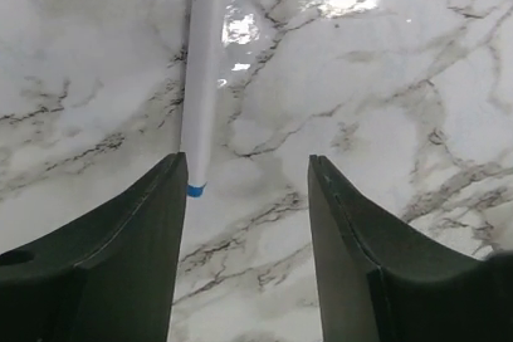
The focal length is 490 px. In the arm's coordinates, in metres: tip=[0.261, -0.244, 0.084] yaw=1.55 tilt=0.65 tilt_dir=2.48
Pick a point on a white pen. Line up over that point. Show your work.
White pen: pixel (205, 48)
Where the gripper would land: (193, 105)
Error right in the picture ≈ 0.007 m
Error up in the picture ≈ 0.023 m
Picture right, in the arm's axes = (cos(yaw), sin(yaw)) = (cos(1.55), sin(1.55)) = (0.021, 1.000)
Picture up, in the arm's axes = (-sin(yaw), cos(yaw)) = (-1.000, 0.021)
Move = error right · picture right + error up · picture up = 0.007 · (0.021, 1.000) + 0.023 · (-1.000, 0.021) = (-0.023, 0.007) m
New position = tip + move = (0.261, -0.244) + (-0.023, 0.007) = (0.238, -0.237) m
Distance to move = √((-0.023)² + 0.007²) = 0.024 m
Lined up before moving (within 0.02 m)? 0.024 ≥ 0.02, so no
